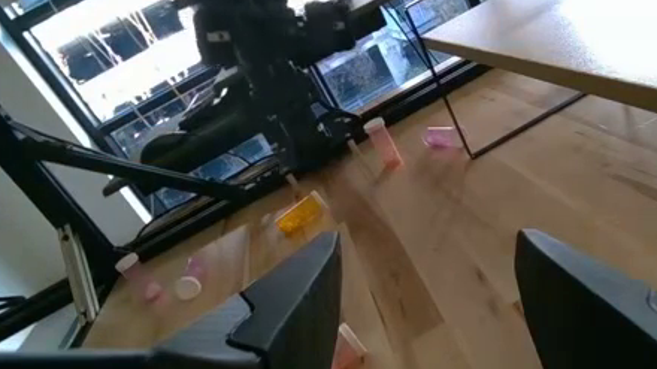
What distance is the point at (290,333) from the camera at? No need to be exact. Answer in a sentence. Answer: The range from the camera to the point at (290,333) is 7 cm.
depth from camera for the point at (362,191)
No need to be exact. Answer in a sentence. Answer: In this image, the depth of the point at (362,191) is roughly 59 cm.
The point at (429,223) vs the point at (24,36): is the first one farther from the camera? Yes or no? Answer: No
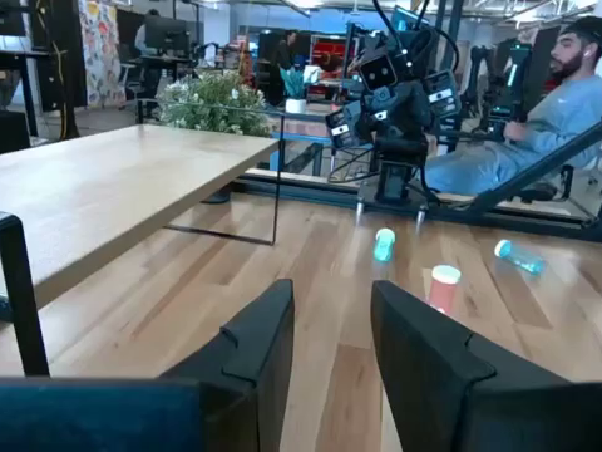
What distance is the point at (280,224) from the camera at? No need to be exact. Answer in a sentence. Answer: The range from the camera to the point at (280,224) is 65 cm.
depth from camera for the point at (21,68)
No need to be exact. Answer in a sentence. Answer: In this image, the depth of the point at (21,68) is roughly 362 cm.
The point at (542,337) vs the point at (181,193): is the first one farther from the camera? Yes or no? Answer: Yes
